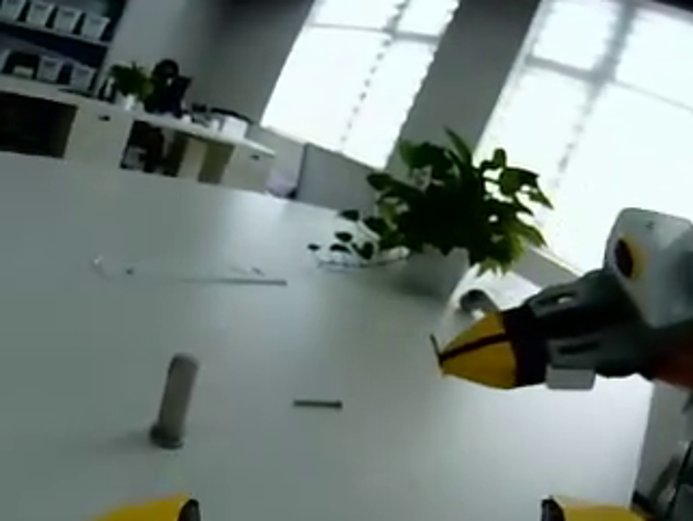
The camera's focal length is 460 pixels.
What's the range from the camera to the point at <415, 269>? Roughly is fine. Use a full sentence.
The estimated depth of the point at <415, 269> from the camera is 99 cm.
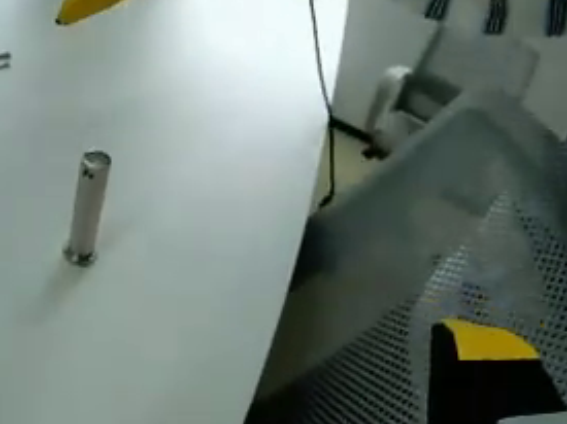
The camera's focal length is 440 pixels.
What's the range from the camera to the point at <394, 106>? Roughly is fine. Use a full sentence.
The estimated depth of the point at <394, 106> from the camera is 160 cm.
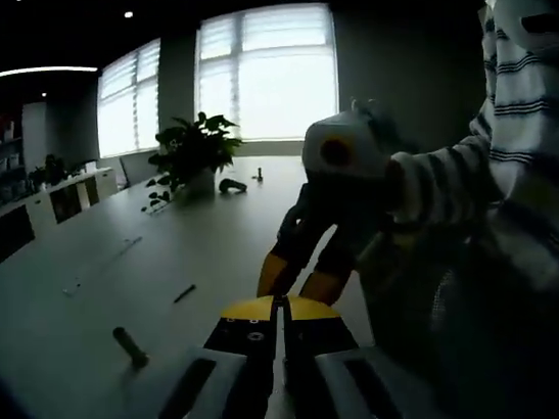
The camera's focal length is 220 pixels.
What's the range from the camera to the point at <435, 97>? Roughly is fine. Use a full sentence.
The estimated depth of the point at <435, 97> from the camera is 179 cm.
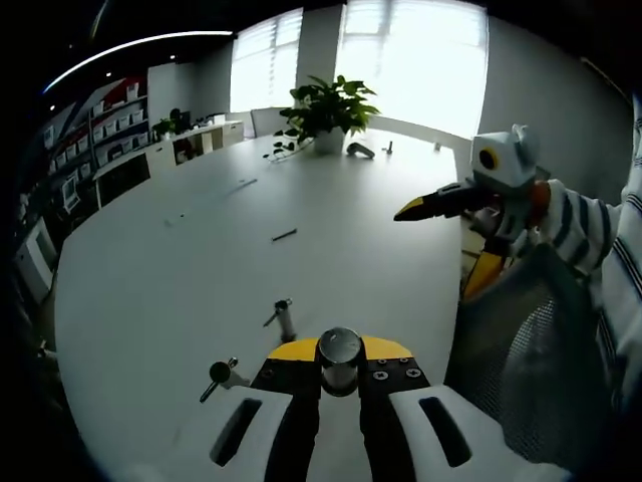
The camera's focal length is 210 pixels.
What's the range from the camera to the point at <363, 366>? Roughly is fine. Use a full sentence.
The estimated depth of the point at <363, 366> from the camera is 8 cm.
